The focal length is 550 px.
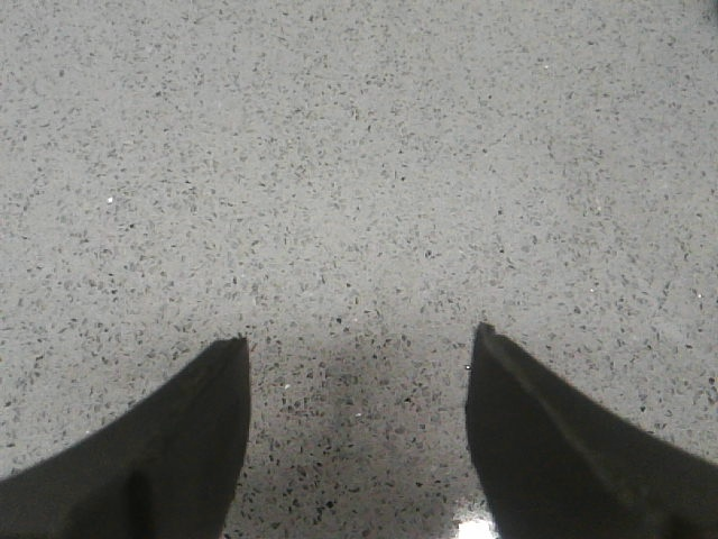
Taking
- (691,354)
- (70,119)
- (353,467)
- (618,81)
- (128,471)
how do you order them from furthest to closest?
1. (618,81)
2. (70,119)
3. (691,354)
4. (353,467)
5. (128,471)

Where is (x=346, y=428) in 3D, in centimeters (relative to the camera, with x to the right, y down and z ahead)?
(-0.5, 7.2, 21.6)

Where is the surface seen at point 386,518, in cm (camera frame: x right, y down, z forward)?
(1.0, 10.1, 20.5)

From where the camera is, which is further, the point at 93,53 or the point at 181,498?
the point at 93,53

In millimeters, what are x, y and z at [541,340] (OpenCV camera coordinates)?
(77, 41, 234)

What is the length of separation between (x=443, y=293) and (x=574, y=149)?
4.03 inches

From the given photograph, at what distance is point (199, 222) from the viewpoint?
0.803 feet

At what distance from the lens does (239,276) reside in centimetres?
23.6

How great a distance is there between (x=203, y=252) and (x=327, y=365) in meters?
0.073

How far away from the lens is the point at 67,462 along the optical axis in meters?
0.071

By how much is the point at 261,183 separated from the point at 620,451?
205 millimetres

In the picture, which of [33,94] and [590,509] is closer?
[590,509]

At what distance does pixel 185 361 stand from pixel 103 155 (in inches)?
4.15

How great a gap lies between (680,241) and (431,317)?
0.124 metres

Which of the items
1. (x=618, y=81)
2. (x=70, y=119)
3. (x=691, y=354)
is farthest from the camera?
(x=618, y=81)

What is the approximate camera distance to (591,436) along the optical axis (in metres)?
0.078

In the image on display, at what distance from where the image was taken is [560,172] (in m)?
0.267

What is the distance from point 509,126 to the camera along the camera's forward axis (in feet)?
0.903

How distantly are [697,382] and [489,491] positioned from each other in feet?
0.562

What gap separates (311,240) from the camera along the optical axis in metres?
0.245

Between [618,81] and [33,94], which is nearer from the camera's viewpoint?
[33,94]

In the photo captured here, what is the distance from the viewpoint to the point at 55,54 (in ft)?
0.900

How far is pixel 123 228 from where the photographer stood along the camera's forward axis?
24.2cm
